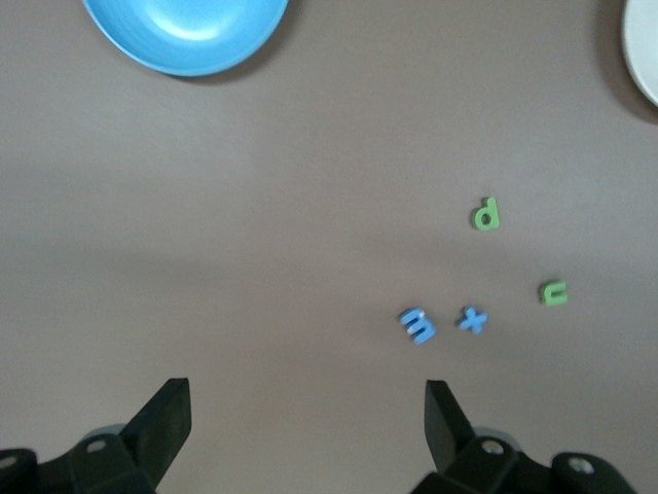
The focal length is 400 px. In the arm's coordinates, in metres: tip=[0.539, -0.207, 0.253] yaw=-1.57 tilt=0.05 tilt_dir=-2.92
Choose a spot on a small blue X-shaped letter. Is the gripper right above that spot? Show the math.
Small blue X-shaped letter: pixel (474, 319)
Going straight down, the gripper lands at: (320, 275)
Gap right in the picture ~ 0.167 m
Gap up in the picture ~ -0.051 m
Picture right, in the arm's axes = (cos(yaw), sin(yaw)) = (cos(-1.57), sin(-1.57)) = (0.001, -1.000)
Picture up, in the arm's axes = (-sin(yaw), cos(yaw)) = (1.000, 0.001)
Move = gap right * picture right + gap up * picture up = 0.167 * (0.001, -1.000) + (-0.051) * (1.000, 0.001) = (-0.051, -0.167) m
New position = tip + move = (0.539, -0.207) + (-0.051, -0.167) = (0.488, -0.374) m
Distance to move = sqrt((-0.051)**2 + (-0.167)**2) = 0.175 m
Lined up (within 0.02 m)? 0.175 >= 0.02, so no
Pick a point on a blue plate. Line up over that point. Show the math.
Blue plate: pixel (175, 36)
Going straight down, the gripper lands at: (320, 275)
Gap right in the picture ~ -0.134 m
Gap up in the picture ~ 0.240 m
Picture right, in the arm's axes = (cos(yaw), sin(yaw)) = (cos(-1.57), sin(-1.57)) = (0.001, -1.000)
Picture up, in the arm's axes = (-sin(yaw), cos(yaw)) = (1.000, 0.001)
Move = gap right * picture right + gap up * picture up = -0.134 * (0.001, -1.000) + 0.240 * (1.000, 0.001) = (0.240, 0.134) m
New position = tip + move = (0.539, -0.207) + (0.240, 0.134) = (0.779, -0.073) m
Distance to move = sqrt(0.240**2 + 0.134**2) = 0.275 m
Lined up before moving (within 0.02 m)? 0.275 >= 0.02, so no
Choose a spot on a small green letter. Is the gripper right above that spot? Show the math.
Small green letter: pixel (485, 218)
Going straight down, the gripper lands at: (320, 275)
Gap right in the picture ~ 0.176 m
Gap up in the picture ~ 0.058 m
Picture right, in the arm's axes = (cos(yaw), sin(yaw)) = (cos(-1.57), sin(-1.57)) = (0.001, -1.000)
Picture up, in the arm's axes = (-sin(yaw), cos(yaw)) = (1.000, 0.001)
Move = gap right * picture right + gap up * picture up = 0.176 * (0.001, -1.000) + 0.058 * (1.000, 0.001) = (0.058, -0.176) m
New position = tip + move = (0.539, -0.207) + (0.058, -0.176) = (0.597, -0.383) m
Distance to move = sqrt(0.058**2 + (-0.176)**2) = 0.185 m
Lined up (within 0.02 m)? 0.185 >= 0.02, so no
